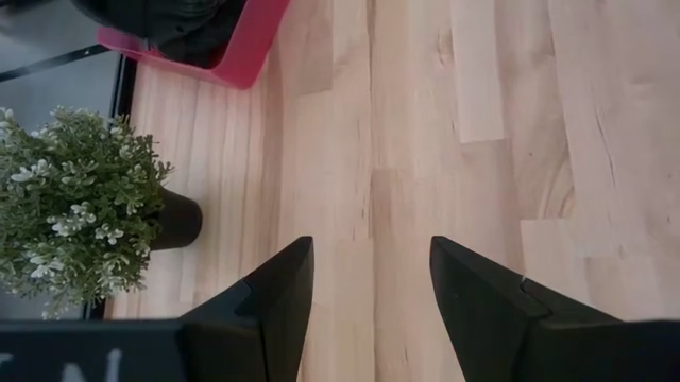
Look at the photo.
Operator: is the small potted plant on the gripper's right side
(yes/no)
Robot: No
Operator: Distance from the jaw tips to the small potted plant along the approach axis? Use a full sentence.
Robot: The small potted plant lies ahead of the gripper tips, along the gripper axis, by 5.7 inches.
